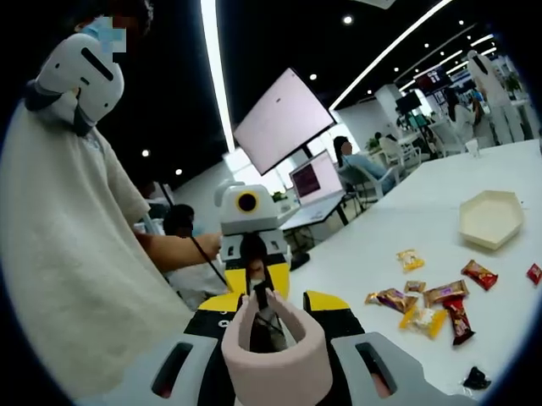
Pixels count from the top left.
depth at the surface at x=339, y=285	0.404 m.
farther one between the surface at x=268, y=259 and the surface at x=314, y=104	The surface at x=314, y=104.
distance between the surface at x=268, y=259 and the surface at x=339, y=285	0.315 m.
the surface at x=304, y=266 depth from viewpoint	0.616 m.
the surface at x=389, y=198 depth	0.729 m.
